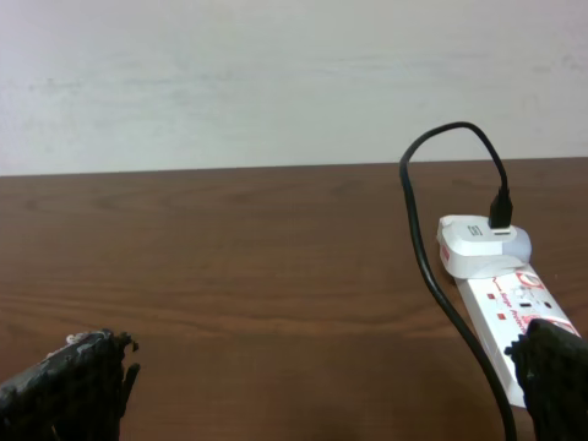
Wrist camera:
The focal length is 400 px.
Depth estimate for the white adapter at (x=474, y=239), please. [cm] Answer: 33.2 centimetres, roughly.
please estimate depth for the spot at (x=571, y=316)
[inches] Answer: I'd say 12.2 inches.
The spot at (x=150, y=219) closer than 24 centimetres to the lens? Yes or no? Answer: no
